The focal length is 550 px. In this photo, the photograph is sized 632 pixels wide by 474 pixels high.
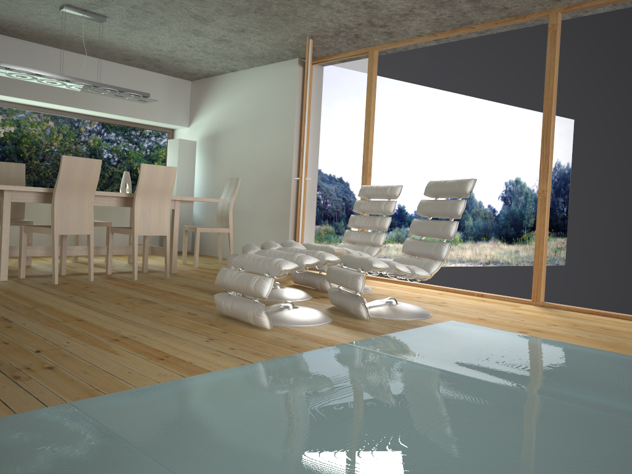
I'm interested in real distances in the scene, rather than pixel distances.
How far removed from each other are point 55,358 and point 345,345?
135 cm

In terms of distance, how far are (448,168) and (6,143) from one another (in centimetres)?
516

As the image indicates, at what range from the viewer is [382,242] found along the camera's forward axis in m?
4.92

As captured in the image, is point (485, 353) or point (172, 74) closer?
point (485, 353)

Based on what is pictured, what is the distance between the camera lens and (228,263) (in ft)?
13.4

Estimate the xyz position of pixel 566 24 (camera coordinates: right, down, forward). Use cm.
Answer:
(203, -159, 444)

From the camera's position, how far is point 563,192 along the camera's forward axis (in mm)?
4421

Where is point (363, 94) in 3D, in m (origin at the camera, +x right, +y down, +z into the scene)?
(1.95, -5.17, 22.36)

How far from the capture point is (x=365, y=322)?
136 inches

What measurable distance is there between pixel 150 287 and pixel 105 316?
3.91 ft

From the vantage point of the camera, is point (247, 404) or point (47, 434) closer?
point (47, 434)

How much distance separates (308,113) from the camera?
18.2ft

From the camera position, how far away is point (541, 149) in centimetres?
453

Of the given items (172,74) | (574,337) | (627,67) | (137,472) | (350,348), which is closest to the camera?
(137,472)

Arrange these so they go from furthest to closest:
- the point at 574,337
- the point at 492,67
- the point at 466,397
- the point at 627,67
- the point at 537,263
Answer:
the point at 492,67 → the point at 537,263 → the point at 627,67 → the point at 574,337 → the point at 466,397

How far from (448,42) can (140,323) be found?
12.5ft

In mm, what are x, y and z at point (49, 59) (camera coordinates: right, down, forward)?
(-3137, -1897, 6444)

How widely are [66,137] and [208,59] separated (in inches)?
84.6

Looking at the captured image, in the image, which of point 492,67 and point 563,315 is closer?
point 563,315

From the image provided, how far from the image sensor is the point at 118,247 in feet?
17.9

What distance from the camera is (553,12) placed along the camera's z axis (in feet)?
14.7

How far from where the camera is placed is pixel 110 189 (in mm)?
7506

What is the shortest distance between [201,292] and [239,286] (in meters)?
1.22
